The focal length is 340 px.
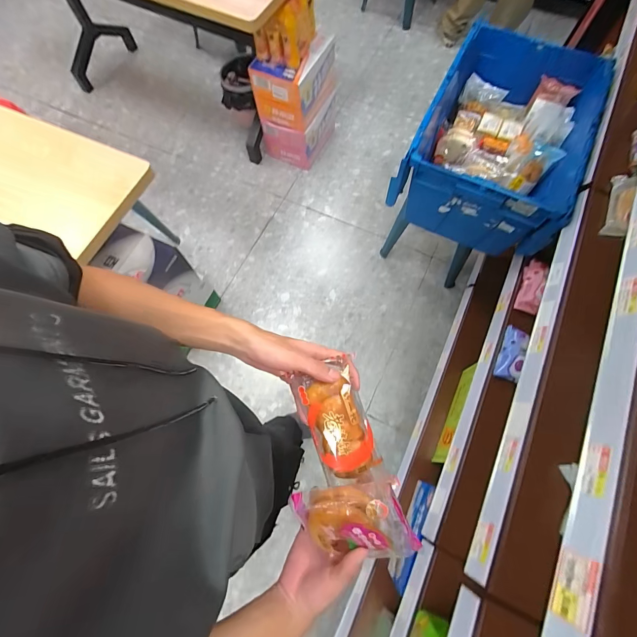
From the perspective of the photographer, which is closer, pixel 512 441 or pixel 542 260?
pixel 512 441

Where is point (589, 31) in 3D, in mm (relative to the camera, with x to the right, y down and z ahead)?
(1095, -1157, 1369)

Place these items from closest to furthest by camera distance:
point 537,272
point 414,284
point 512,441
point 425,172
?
point 512,441, point 425,172, point 537,272, point 414,284

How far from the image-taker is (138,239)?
1097mm

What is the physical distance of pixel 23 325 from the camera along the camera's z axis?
0.215 m

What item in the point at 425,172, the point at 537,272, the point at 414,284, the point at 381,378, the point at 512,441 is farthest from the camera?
the point at 414,284

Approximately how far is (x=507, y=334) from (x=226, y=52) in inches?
82.72

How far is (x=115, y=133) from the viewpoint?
75.18 inches

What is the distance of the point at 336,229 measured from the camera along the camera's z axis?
1.694 m

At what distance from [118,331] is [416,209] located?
3.144 ft

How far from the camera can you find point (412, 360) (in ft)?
4.754

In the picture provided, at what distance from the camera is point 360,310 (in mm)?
1528

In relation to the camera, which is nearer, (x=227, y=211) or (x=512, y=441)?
(x=512, y=441)

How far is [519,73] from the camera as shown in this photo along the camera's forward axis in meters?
1.117

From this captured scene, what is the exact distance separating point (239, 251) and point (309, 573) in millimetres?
1435

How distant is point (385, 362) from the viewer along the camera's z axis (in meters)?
1.452

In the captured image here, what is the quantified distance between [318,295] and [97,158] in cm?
93.7

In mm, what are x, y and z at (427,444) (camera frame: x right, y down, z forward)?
(371, 431, 1157)

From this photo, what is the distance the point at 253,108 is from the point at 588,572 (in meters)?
2.037

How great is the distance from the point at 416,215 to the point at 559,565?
3.064 feet

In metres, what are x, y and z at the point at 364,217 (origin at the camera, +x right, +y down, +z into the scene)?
(0.234, -0.511, 1.719)

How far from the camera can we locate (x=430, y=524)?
33.02 inches

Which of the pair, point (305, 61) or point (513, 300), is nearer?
point (513, 300)
